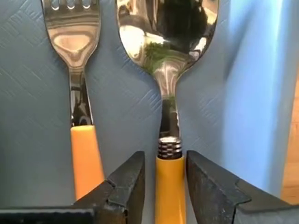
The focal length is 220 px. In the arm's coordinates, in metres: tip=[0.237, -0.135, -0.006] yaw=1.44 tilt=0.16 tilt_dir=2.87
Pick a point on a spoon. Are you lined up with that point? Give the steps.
Spoon: pixel (165, 60)
Going straight down, the gripper lands at: (167, 159)
Error right in the picture ≈ -0.002 m
Error up in the picture ≈ 0.047 m
Picture right, in the arm's axes = (cos(yaw), sin(yaw)) = (cos(1.44), sin(1.44)) = (0.130, 0.991)
Picture up, in the arm's axes = (-sin(yaw), cos(yaw)) = (-0.991, 0.130)
Move = error right × picture right + error up × picture up = -0.002 × (0.130, 0.991) + 0.047 × (-0.991, 0.130) = (-0.047, 0.004) m
Target = tip + move = (0.237, -0.135) + (-0.047, 0.004) = (0.190, -0.131) m
Distance to move = √((-0.047)² + 0.004²) = 0.047 m
Lined up (within 0.02 m)? 0.047 ≥ 0.02, so no
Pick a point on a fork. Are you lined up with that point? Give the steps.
Fork: pixel (75, 74)
Going straight down, the gripper lands at: (167, 159)
Error right in the picture ≈ -0.042 m
Error up in the picture ≈ 0.041 m
Picture right, in the arm's axes = (cos(yaw), sin(yaw)) = (cos(1.44), sin(1.44)) = (0.130, 0.991)
Picture up, in the arm's axes = (-sin(yaw), cos(yaw)) = (-0.991, 0.130)
Move = error right × picture right + error up × picture up = -0.042 × (0.130, 0.991) + 0.041 × (-0.991, 0.130) = (-0.046, -0.036) m
Target = tip + move = (0.237, -0.135) + (-0.046, -0.036) = (0.191, -0.171) m
Distance to move = √((-0.046)² + (-0.036)²) = 0.058 m
Lined up (within 0.02 m)? 0.058 ≥ 0.02, so no
